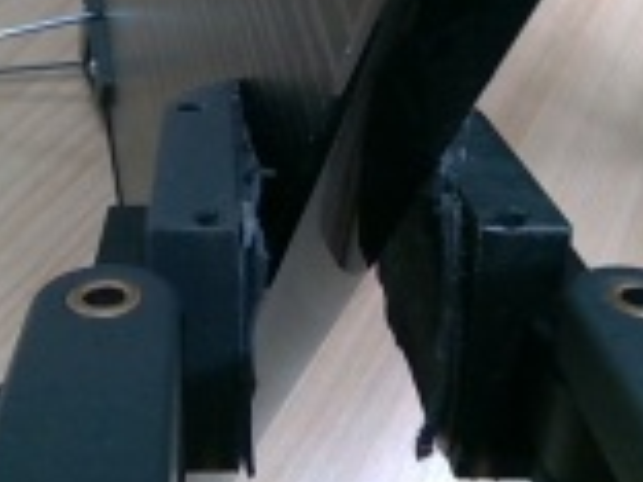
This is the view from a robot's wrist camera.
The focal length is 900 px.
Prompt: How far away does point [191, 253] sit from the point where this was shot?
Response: 8.1 cm

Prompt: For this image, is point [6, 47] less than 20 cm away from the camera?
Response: no

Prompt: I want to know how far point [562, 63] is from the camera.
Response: 45.2 cm

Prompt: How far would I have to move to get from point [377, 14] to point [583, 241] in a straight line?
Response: 34.3 cm

